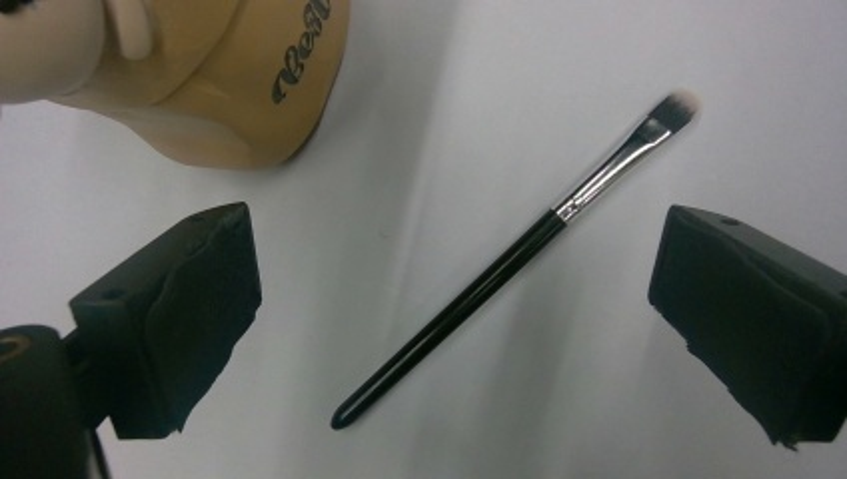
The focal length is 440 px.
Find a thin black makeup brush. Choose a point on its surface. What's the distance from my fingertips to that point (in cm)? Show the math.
Where the fingertips would meet: pixel (462, 247), depth: about 11.2 cm
Thin black makeup brush: pixel (510, 264), depth: about 13.9 cm
Ahead = object depth - fingertip depth = 13.9 - 11.2 = 2.7 cm
Right of the fingertips: about 1.8 cm
Down from the fingertips: about 0.6 cm
Distance = sqrt(ahead^2 + right^2 + down^2) = sqrt(2.7^2 + 1.8^2 + 0.6^2) = 3.3 cm
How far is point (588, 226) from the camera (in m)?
0.138
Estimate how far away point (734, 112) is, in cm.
13.0
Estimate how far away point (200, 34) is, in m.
0.085
